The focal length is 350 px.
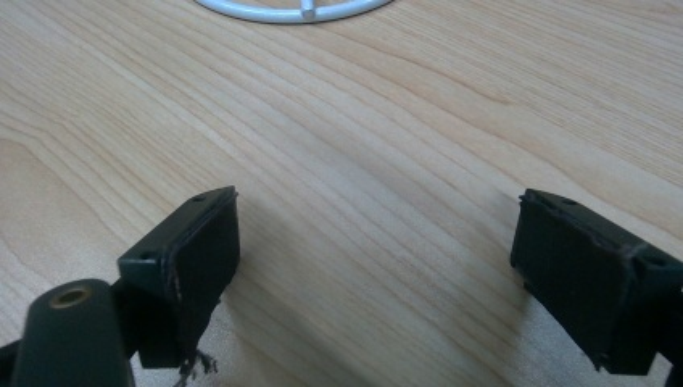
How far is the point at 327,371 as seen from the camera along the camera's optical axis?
112mm

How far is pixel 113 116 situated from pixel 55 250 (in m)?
0.061

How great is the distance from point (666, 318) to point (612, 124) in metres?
0.108

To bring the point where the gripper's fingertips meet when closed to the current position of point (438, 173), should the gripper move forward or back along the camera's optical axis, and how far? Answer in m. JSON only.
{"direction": "forward", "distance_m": 0.026}

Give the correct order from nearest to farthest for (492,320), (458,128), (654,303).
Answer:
1. (654,303)
2. (492,320)
3. (458,128)

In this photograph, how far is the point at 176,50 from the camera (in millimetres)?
171

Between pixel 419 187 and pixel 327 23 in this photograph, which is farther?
pixel 327 23

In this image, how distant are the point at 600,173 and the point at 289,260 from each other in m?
0.124

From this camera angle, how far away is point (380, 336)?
116 millimetres

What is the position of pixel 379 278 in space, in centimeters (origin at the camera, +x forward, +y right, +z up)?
(12.3, 1.3, -3.0)

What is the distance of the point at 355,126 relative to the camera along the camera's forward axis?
0.486 ft

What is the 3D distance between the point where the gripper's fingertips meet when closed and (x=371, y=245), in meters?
0.020

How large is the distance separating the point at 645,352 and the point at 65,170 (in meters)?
0.196

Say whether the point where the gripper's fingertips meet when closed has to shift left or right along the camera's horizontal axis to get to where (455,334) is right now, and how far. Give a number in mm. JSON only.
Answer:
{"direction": "right", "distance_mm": 29}

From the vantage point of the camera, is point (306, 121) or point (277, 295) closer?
point (277, 295)

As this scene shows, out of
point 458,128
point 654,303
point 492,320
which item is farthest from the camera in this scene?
point 458,128

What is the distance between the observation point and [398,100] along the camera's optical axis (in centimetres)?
15.3

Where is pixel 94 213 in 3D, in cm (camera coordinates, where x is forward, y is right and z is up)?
(13.8, -9.8, -0.8)

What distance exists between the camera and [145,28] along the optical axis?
178mm

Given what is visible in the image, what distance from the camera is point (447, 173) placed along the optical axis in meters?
0.138

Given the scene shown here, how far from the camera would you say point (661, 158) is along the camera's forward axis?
137 millimetres

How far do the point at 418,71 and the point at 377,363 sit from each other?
122 millimetres

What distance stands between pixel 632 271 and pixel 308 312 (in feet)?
0.293

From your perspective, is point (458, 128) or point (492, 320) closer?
point (492, 320)

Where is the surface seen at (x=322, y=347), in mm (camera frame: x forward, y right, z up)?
(115, -6, -51)

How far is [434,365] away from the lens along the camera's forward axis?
0.112 m

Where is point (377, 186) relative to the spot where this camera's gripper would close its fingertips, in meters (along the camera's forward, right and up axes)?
(0.024, 0.005, 0.009)
